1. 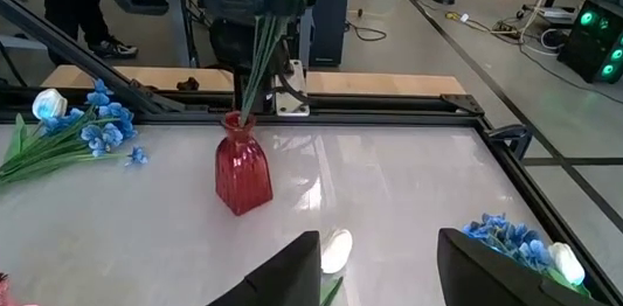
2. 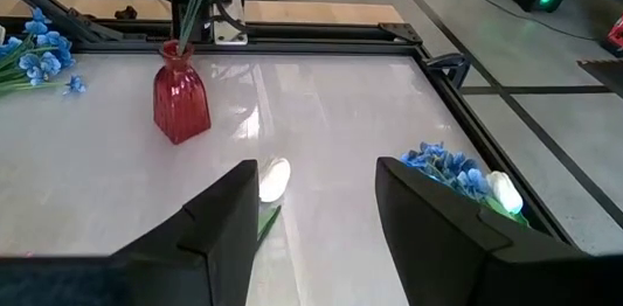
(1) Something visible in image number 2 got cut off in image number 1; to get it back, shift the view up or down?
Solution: down
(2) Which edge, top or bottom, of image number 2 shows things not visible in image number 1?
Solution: bottom
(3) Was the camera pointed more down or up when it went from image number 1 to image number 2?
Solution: down
